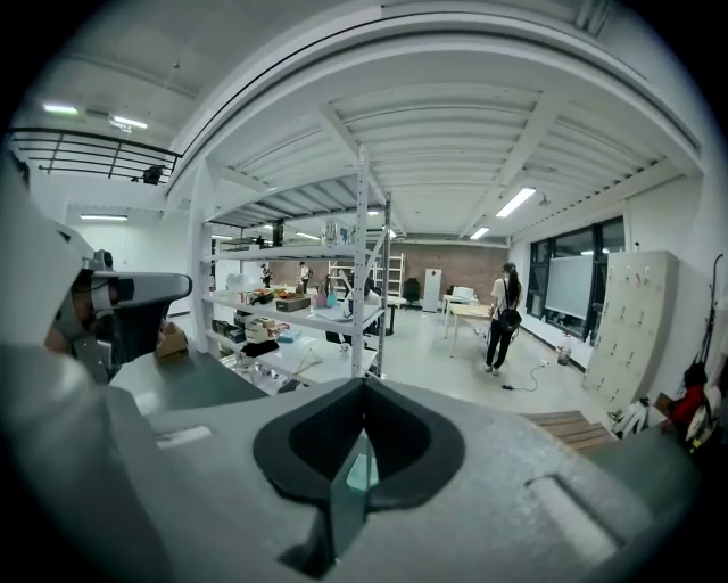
Depth reading at the surface at x=385, y=342, in m?

3.23 m

Depth reading at the surface at x=495, y=173, in m?

1.86 m

Depth reading at the surface at x=431, y=137, in m?

1.49 m

Depth reading at the surface at x=461, y=159, in m?

1.78 m

Depth reading at the surface at x=281, y=251, in m?

0.99 m

Depth reading at the surface at x=494, y=252, in m?

4.62 m

How far is the surface at x=476, y=346 from where the picture was taken, in m?

3.02 m

how far the surface at x=385, y=342 from the surface at x=431, y=137
Give it in m.

3.25 m

